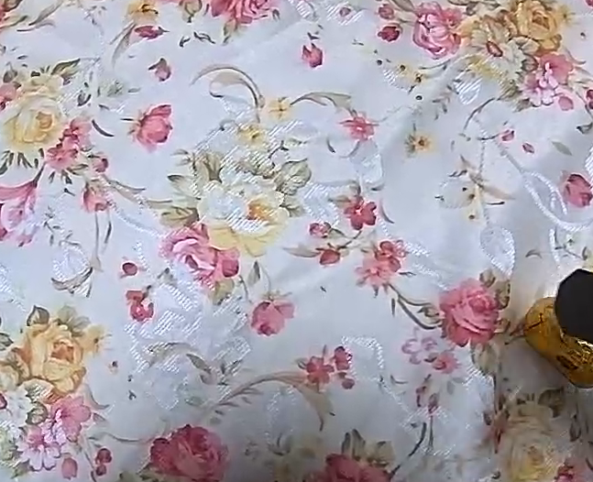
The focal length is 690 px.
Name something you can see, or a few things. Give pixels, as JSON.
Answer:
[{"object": "gold foil candy", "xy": [565, 349]}]

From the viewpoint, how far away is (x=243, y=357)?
23.1 cm

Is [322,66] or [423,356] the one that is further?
[322,66]

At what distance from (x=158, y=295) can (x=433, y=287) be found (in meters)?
0.097

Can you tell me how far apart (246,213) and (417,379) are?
8.4 cm

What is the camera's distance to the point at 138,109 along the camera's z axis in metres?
0.249

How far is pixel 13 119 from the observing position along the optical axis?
24.6 centimetres

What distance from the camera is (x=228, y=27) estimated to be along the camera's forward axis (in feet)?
0.851

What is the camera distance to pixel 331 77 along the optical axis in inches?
10.12

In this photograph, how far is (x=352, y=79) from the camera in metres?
0.257

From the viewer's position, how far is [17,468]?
8.54 inches

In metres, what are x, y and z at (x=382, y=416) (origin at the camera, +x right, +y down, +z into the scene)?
(0.030, 0.060, 0.229)

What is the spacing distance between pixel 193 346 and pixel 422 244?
89mm

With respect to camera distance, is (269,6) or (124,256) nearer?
(124,256)

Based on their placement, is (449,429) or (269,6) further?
(269,6)

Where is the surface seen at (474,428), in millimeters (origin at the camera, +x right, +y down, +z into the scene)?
(63, 64, 229)

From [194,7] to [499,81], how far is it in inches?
4.84

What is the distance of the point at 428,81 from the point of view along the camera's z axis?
0.847 feet
